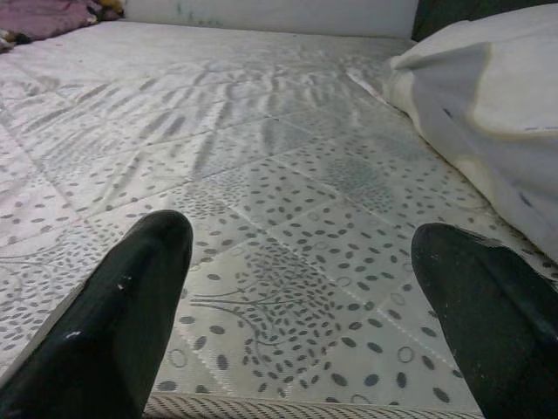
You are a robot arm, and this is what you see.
Please report the distance between the lens and the spot at pixel column 426, row 232. Report lengths in cm. Answer in a sentence. Looking through the camera, the spot at pixel column 426, row 232 is about 9.6cm away.
Estimate the camera's range to the spot at pixel column 180, row 291. Report lengths in cm. Answer in a sentence. From the look of it, the spot at pixel column 180, row 291 is 9.7cm from the camera.
Which is the more distant of the spot at pixel column 80, row 19 and the spot at pixel column 139, row 175? Answer in a sentence. Comparing the spot at pixel column 139, row 175 and the spot at pixel column 80, row 19, the more distant object is the spot at pixel column 80, row 19.
Ranking the spot at pixel column 32, row 41 and the spot at pixel column 274, row 402 by distance from the camera, which comes out farther? Answer in a sentence. Between the spot at pixel column 32, row 41 and the spot at pixel column 274, row 402, the object deeper in the scene is the spot at pixel column 32, row 41.
Between the spot at pixel column 180, row 291 and the spot at pixel column 80, row 19, how far is it? Report lengths in cm. Answer in a sentence. The distance of the spot at pixel column 80, row 19 from the spot at pixel column 180, row 291 is about 127.5cm.
Find out if the spot at pixel column 396, row 133 is farther than 30cm from the camera yes
How far is the spot at pixel column 274, row 402 to the spot at pixel column 32, row 41? Report lengths in cm. Answer in a sentence. The segment joining the spot at pixel column 274, row 402 and the spot at pixel column 32, row 41 has a length of 102.4cm.
How far does the spot at pixel column 396, row 133 sit from the spot at pixel column 139, row 175? Report lengths in cm. Answer in a sentence. The spot at pixel column 139, row 175 and the spot at pixel column 396, row 133 are 34.6cm apart.
